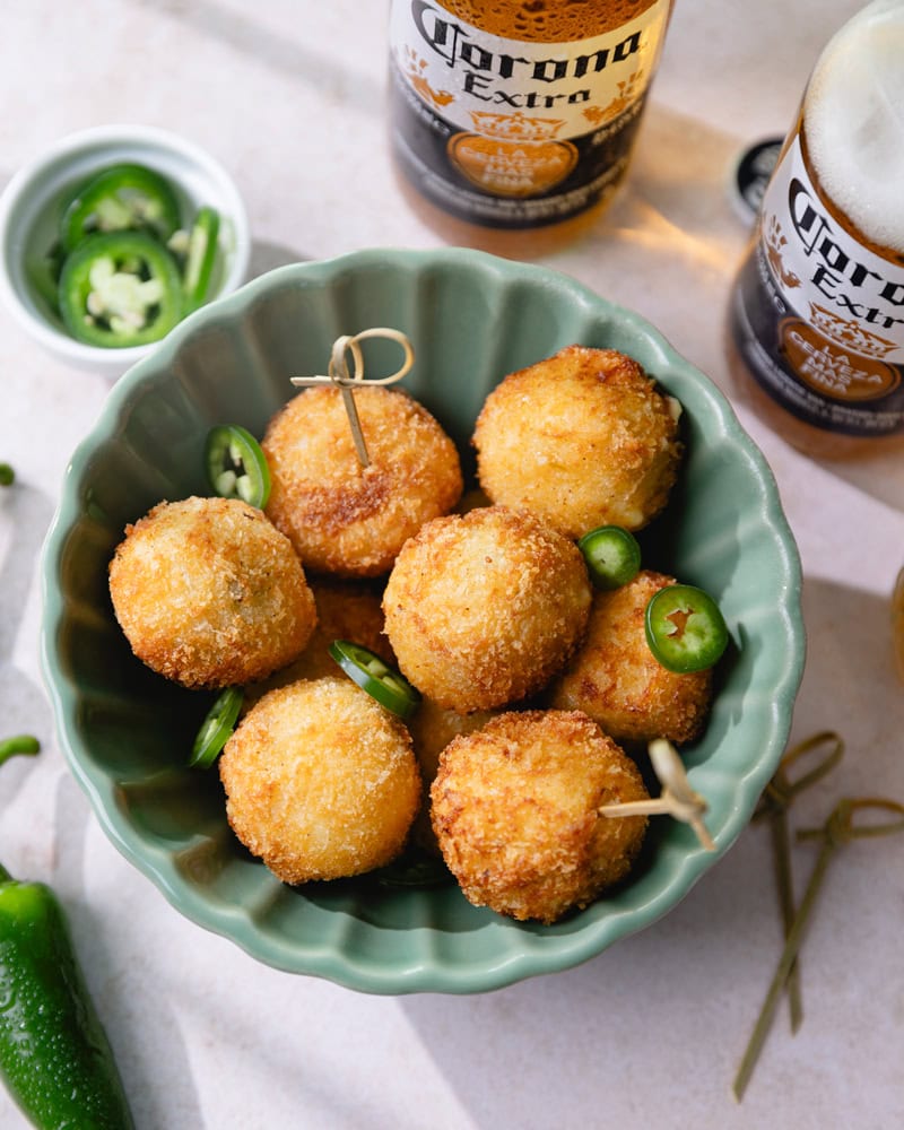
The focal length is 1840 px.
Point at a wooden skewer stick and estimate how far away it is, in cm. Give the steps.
Pixel: (357, 376)
Endpoints: (358, 461), (375, 327)
Apparent size = √((375 - 358)² + (461 - 327)²) = 135 px
Actual size ≈ 3.0 cm
Distance = focal length × actual size / apparent size = 1840 × 3.0 / 135 = 40.9 cm
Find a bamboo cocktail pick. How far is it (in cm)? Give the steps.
Pixel: (781, 839)
Endpoints: (792, 1031), (801, 741)
Apparent size = √((801 - 792)² + (1031 - 741)²) = 290 px
Actual size ≈ 7.5 cm
Distance = focal length × actual size / apparent size = 1840 × 7.5 / 290 = 47.6 cm
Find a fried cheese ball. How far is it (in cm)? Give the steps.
Pixel: (537, 813)
Endpoints: (501, 912), (573, 711)
Apparent size = √((573 - 501)² + (912 - 711)²) = 214 px
Actual size ≈ 4.6 cm
Distance = focal length × actual size / apparent size = 1840 × 4.6 / 214 = 39.6 cm
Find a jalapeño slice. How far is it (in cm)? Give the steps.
Pixel: (120, 290)
Endpoints: (59, 296), (181, 284)
Apparent size = √((181 - 59)² + (296 - 284)²) = 123 px
Actual size ≈ 3.4 cm
Distance = focal length × actual size / apparent size = 1840 × 3.4 / 123 = 50.9 cm
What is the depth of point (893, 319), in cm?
42.8
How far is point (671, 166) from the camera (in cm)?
54.3
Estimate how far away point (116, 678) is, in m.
0.42
